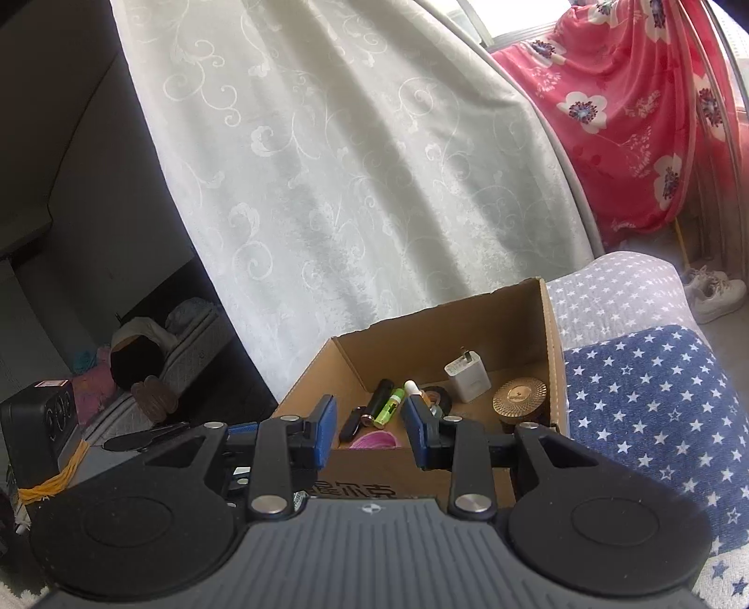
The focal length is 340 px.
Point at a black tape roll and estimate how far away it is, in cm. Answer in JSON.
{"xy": [438, 394], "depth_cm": 42.4}
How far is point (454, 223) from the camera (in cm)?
101.9
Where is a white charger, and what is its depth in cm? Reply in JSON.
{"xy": [469, 377], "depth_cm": 39.1}
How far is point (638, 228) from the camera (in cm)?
97.0
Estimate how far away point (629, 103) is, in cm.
70.7
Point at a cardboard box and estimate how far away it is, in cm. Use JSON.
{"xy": [508, 326], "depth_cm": 40.3}
